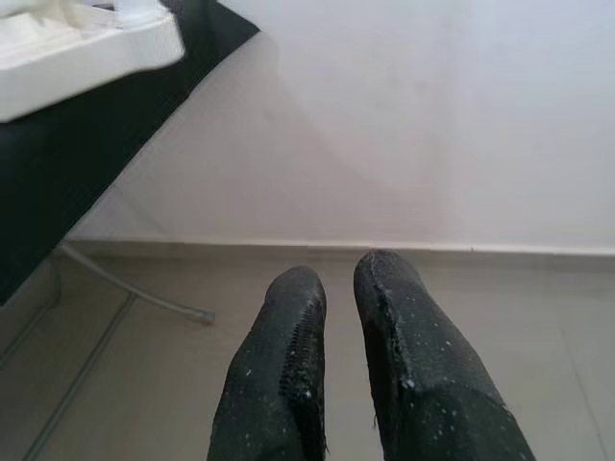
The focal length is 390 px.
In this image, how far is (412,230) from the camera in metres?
0.924

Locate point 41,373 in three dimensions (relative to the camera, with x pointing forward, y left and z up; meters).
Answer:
(0.943, 0.646, -0.358)

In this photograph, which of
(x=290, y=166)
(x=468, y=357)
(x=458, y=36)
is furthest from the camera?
(x=290, y=166)

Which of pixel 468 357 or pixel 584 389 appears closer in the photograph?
pixel 468 357

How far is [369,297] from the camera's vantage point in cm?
7.9

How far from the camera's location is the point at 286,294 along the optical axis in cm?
7.9

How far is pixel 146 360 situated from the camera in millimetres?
922

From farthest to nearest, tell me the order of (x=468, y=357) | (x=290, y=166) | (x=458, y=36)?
(x=290, y=166), (x=458, y=36), (x=468, y=357)

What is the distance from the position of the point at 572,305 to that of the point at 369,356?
0.939 m

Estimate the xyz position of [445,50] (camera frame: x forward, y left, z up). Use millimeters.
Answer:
(636, -226, 288)

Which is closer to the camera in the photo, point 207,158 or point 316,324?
point 316,324

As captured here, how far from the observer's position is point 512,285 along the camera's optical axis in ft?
2.818

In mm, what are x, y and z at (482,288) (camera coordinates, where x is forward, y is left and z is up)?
(860, -388, -139)

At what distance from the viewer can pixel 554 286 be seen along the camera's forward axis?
84.9 cm

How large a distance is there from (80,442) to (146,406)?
14.6 cm

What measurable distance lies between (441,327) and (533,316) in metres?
0.897

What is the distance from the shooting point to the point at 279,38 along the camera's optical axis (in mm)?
658

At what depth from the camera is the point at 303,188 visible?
88.4cm

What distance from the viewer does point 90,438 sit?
826mm

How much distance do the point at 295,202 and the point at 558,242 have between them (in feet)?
1.999

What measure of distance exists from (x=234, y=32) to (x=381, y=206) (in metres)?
0.465

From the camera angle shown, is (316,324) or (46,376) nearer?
(316,324)
